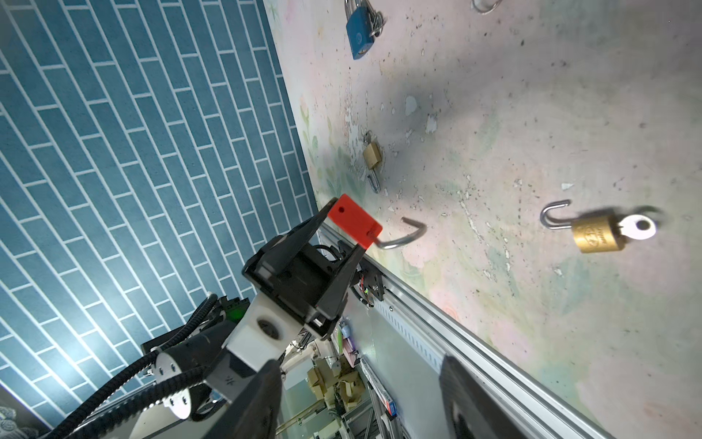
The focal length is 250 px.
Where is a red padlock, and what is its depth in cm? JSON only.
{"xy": [355, 220], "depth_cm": 18.6}
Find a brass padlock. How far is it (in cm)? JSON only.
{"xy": [596, 235], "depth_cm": 15.1}
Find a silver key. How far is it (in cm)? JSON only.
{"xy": [642, 228], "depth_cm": 13.6}
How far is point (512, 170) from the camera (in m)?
0.192
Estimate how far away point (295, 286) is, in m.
0.226
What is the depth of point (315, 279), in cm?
25.1
